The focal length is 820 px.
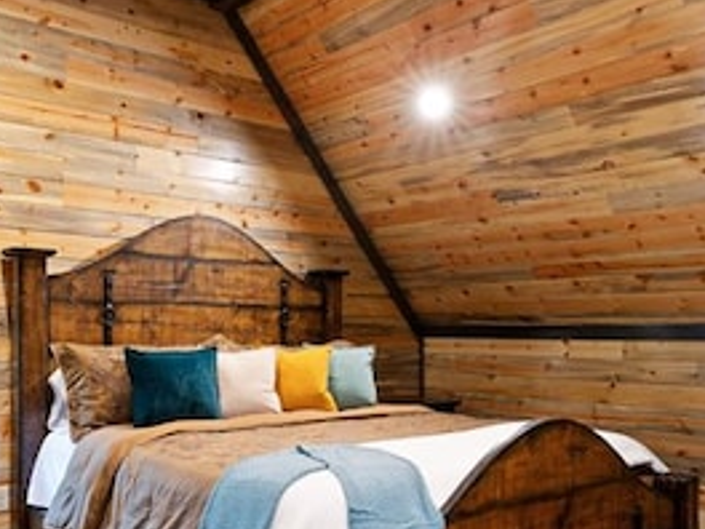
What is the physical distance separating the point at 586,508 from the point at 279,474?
1153 mm

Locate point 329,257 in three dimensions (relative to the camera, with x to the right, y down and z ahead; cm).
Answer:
(-16, -3, 530)

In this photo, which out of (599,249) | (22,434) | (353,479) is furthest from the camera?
(599,249)

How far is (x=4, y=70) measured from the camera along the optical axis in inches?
153

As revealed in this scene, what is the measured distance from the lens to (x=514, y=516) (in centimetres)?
251

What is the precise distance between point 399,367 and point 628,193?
2.18 m

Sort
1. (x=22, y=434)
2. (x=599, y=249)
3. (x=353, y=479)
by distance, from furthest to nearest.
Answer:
(x=599, y=249), (x=22, y=434), (x=353, y=479)

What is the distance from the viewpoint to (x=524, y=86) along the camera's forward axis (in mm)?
3941

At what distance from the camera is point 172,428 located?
3205 mm

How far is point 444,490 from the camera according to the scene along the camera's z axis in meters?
2.38

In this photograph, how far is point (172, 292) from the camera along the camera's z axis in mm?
4393

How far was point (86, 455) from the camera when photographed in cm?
315

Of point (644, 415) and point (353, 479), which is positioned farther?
point (644, 415)

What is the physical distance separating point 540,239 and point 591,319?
62 centimetres

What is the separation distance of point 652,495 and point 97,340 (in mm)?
2643

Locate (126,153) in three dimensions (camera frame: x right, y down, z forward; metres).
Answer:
(-1.20, -0.57, 4.32)

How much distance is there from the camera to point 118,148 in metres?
4.29

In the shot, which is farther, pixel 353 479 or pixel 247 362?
pixel 247 362

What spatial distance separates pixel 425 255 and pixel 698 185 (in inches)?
71.0

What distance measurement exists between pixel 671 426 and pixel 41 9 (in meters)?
3.87

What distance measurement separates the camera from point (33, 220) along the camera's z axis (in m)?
3.91

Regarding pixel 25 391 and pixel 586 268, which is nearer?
pixel 25 391

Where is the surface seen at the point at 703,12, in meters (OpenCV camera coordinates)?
(1.29, -0.92, 3.28)
